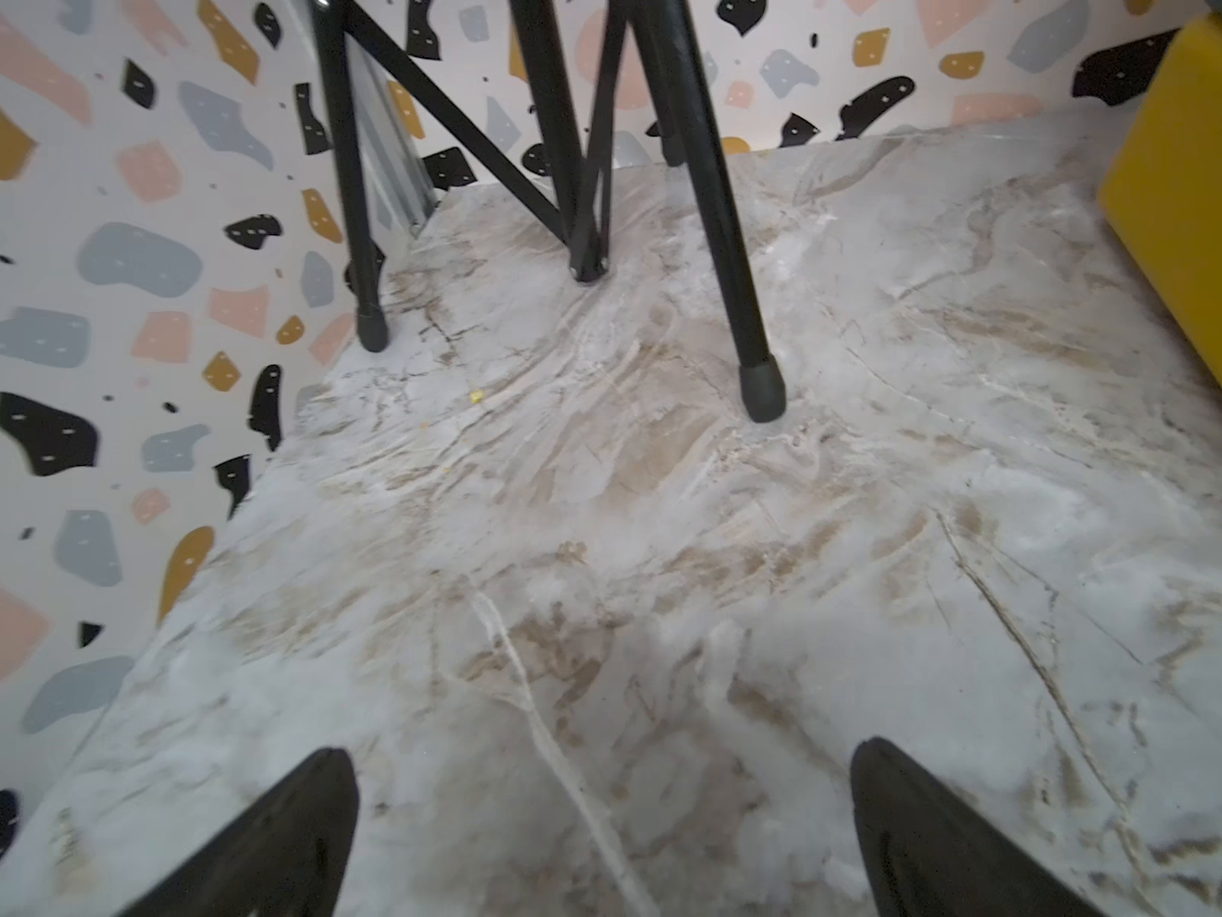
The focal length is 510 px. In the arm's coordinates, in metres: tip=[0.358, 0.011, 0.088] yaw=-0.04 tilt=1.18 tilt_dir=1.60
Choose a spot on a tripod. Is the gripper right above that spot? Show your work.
Tripod: pixel (683, 100)
Spot straight below the gripper: (648, 834)
Gap right in the picture ≈ 0.038 m
Gap up in the picture ≈ 0.182 m
Picture right, in the arm's axes = (cos(yaw), sin(yaw)) = (cos(-0.04), sin(-0.04)) = (0.999, -0.040)
Picture up, in the arm's axes = (-sin(yaw), cos(yaw)) = (0.040, 0.999)
Move = gap right × picture right + gap up × picture up = 0.038 × (0.999, -0.040) + 0.182 × (0.040, 0.999) = (0.045, 0.180) m
New position = tip + move = (0.358, 0.011) + (0.045, 0.180) = (0.403, 0.191) m
Distance to move = √(0.045² + 0.180²) = 0.186 m
Lined up (within 0.02 m)? 0.186 ≥ 0.02, so no
